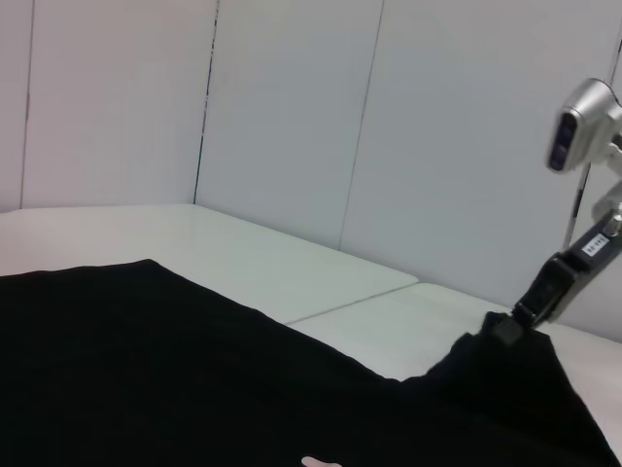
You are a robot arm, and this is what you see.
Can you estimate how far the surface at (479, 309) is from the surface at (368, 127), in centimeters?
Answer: They're about 36.7cm apart.
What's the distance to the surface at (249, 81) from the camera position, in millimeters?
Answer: Roughly 1175mm from the viewpoint.
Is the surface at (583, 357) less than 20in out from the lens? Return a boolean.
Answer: False
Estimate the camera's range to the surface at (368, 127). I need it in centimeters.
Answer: Roughly 103.8cm from the viewpoint.
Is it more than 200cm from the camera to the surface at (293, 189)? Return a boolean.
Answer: False
